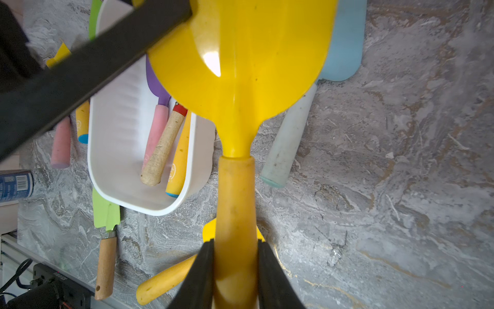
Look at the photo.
Along the gripper's pointing direction, the yellow shovel seen at (x=239, y=61) lies ahead of the fingertips by twenty-three millimetres.
Measured in the wrist cam image, the yellow shovel seen at (x=239, y=61)'s vertical distance from the end effector's aim line is eighty-seven millimetres up.
